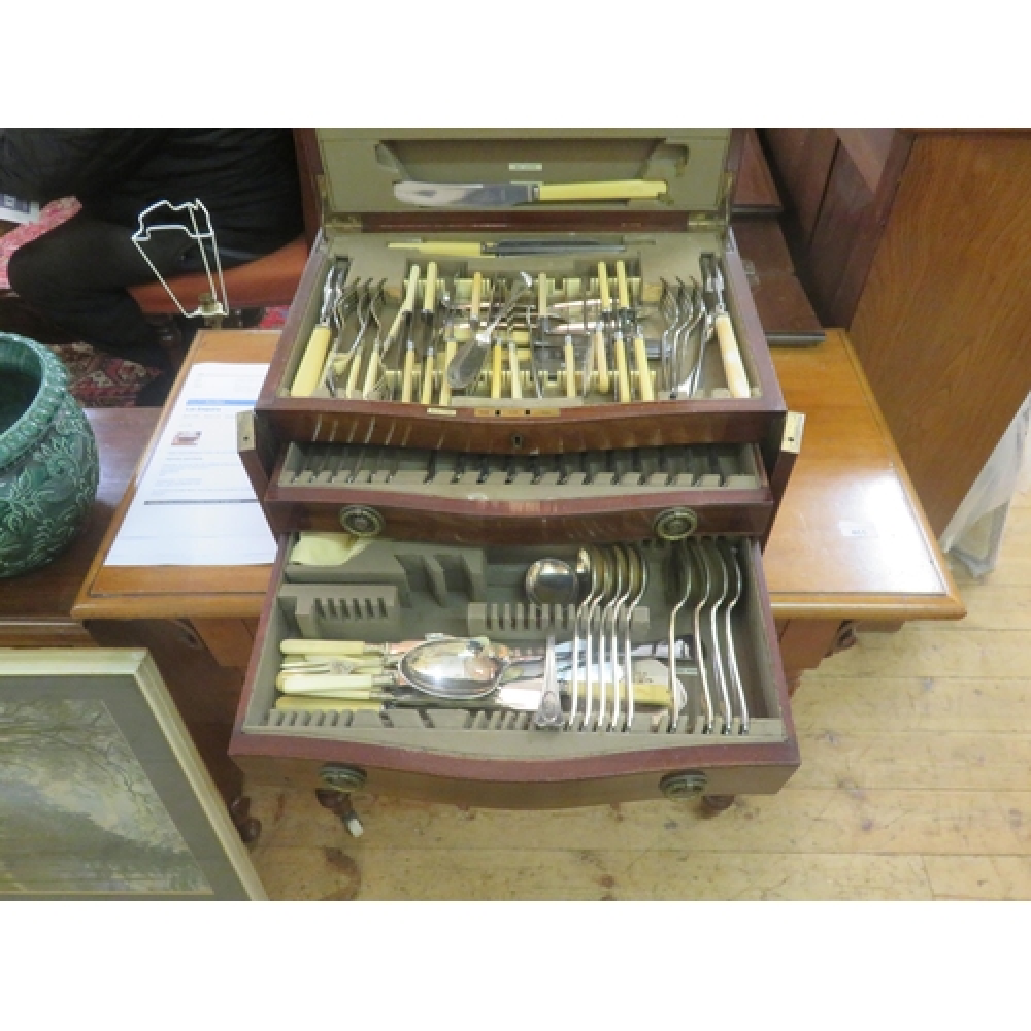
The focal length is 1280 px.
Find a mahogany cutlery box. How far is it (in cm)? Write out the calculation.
Pixel: (522, 469)
Edges: (504, 135), (541, 803)
Size in the image = sqrt((541 - 504)^2 + (803 - 135)^2) = 669 px
Actual size: about 58.3 cm
Depth = focal length * actual size / size in the image = 1280 * 58.3 / 669 = 111.5 cm
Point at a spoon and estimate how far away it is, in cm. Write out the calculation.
Pixel: (454, 667)
Edges: (398, 671), (510, 662)
Size in the image = sqrt((510 - 398)^2 + (671 - 662)^2) = 112 px
Actual size: about 9.4 cm
Depth = focal length * actual size / size in the image = 1280 * 9.4 / 112 = 107.4 cm
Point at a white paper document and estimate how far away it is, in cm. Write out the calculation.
Pixel: (198, 481)
Edges: (180, 563), (227, 363)
Size in the image = sqrt((227 - 180)^2 + (563 - 363)^2) = 205 px
Actual size: about 20.5 cm
Depth = focal length * actual size / size in the image = 1280 * 20.5 / 205 = 128.0 cm
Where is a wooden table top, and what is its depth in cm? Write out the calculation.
Pixel: (803, 559)
Edges: (104, 541), (914, 504)
Size in the image = sqrt((914 - 104)^2 + (541 - 504)^2) = 811 px
Actual size: about 78.1 cm
Depth = focal length * actual size / size in the image = 1280 * 78.1 / 811 = 123.3 cm
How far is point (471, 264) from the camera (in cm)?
128.2
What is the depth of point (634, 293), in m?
1.265
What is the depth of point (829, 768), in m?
1.665
